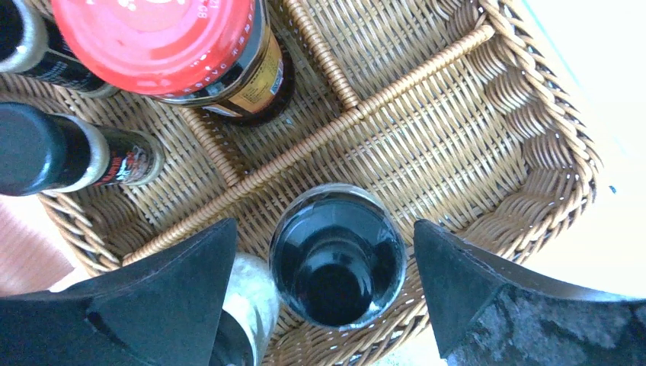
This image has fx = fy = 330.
Which is the closer of the two, the point at x=315, y=227 or the point at x=619, y=182? Answer in a sentence. Of the point at x=315, y=227 and the point at x=619, y=182, nearest the camera position is the point at x=315, y=227.
Is the point at x=483, y=96 less than 4 inches out from the lens? No.
Estimate the camera's range to the point at x=426, y=54. Answer in a sentence. From where the picture was taken, the point at x=426, y=54 is about 9.2 inches away.
